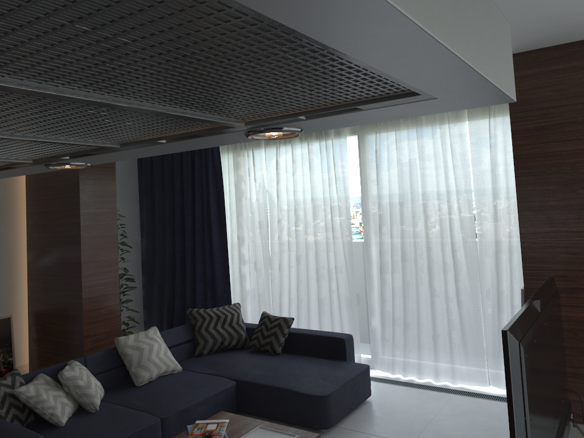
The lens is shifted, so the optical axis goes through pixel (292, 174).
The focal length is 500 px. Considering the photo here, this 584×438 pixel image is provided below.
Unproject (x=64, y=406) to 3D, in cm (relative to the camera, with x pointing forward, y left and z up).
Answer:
(353, 159, -163)

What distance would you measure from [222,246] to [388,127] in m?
2.61

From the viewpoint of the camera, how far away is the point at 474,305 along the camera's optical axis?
462 centimetres

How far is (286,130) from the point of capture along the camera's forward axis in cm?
44

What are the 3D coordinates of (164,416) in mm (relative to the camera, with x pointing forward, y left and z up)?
(3617, 915, -1741)

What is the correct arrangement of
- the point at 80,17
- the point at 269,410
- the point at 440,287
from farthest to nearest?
the point at 440,287 > the point at 269,410 > the point at 80,17

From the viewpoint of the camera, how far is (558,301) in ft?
8.26

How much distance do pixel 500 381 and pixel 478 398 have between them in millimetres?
278

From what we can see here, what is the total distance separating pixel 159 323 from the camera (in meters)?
6.90

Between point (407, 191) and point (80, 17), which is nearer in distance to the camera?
point (80, 17)

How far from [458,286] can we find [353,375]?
1.28 meters

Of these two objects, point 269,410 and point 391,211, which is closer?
point 269,410

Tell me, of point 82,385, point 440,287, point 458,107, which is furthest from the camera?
point 440,287

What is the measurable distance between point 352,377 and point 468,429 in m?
0.94

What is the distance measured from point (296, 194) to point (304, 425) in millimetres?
2520

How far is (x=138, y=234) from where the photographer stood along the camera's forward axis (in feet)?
23.4

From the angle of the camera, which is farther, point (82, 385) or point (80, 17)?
point (82, 385)

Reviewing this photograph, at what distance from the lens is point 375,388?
15.6 ft

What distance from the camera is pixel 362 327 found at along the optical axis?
17.7 feet

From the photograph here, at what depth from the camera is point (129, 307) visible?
690cm

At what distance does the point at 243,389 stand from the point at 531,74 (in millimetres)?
3284

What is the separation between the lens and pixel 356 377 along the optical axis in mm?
4247

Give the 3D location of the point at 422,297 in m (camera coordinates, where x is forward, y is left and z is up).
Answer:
(4.90, -1.27, -1.21)
